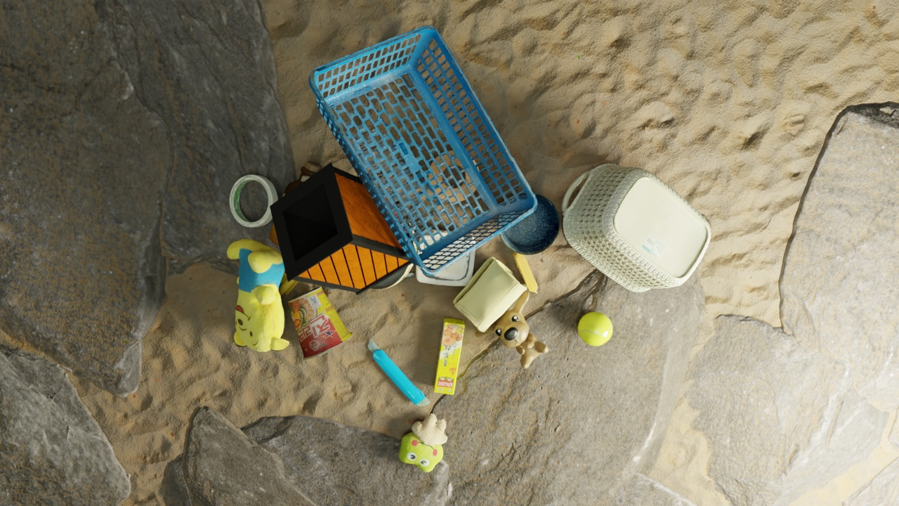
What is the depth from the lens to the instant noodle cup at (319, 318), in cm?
119.7
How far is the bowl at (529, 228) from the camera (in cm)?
118.5
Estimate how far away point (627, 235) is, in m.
1.072
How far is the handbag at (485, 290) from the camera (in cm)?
119.1
